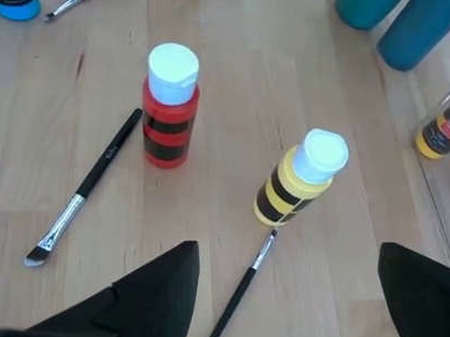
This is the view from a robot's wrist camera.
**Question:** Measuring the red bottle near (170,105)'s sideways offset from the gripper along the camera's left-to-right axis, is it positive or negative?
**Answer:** negative

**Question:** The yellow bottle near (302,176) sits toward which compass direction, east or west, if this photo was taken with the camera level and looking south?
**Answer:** west

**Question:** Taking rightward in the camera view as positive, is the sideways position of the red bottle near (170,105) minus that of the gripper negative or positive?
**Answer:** negative

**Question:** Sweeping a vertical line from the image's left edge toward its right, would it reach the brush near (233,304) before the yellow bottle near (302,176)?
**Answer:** yes

